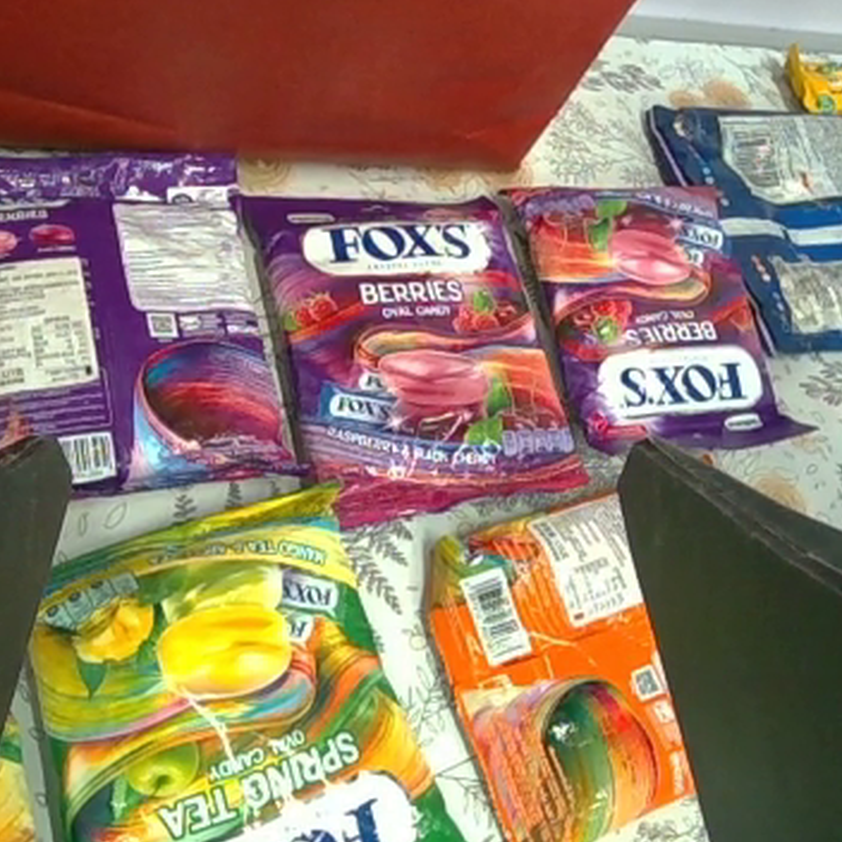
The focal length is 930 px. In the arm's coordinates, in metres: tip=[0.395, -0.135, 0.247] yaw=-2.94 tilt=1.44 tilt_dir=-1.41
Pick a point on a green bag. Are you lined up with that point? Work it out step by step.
Green bag: pixel (228, 737)
Where the gripper would land if lowered vertically: (149, 698)
Offset right in the picture ≈ 0.028 m
Offset up in the picture ≈ -0.011 m
Picture right, in the arm's axes = (cos(yaw), sin(yaw)) = (cos(-2.94), sin(-2.94)) = (-0.980, -0.200)
Picture up, in the arm's axes = (-sin(yaw), cos(yaw)) = (0.200, -0.980)
Move = offset right · picture right + offset up · picture up = 0.028 · (-0.980, -0.200) + (-0.011) · (0.200, -0.980) = (-0.030, 0.005) m
New position = tip + move = (0.395, -0.135) + (-0.030, 0.005) = (0.365, -0.130) m
Distance to move = √((-0.030)² + 0.005²) = 0.030 m
Lined up (within 0.02 m)? 0.030 ≥ 0.02, so no
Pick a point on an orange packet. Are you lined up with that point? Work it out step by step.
Orange packet: pixel (560, 678)
Where the gripper would land if lowered vertically: (149, 698)
Offset right in the picture ≈ 0.165 m
Offset up in the picture ≈ 0.021 m
Picture right, in the arm's axes = (cos(yaw), sin(yaw)) = (cos(-2.94), sin(-2.94)) = (-0.980, -0.200)
Picture up, in the arm's axes = (-sin(yaw), cos(yaw)) = (0.200, -0.980)
Move = offset right · picture right + offset up · picture up = 0.165 · (-0.980, -0.200) + 0.021 · (0.200, -0.980) = (-0.158, -0.054) m
New position = tip + move = (0.395, -0.135) + (-0.158, -0.054) = (0.237, -0.189) m
Distance to move = √((-0.158)² + (-0.054)²) = 0.167 m
Lined up (within 0.02 m)? 0.167 ≥ 0.02, so no
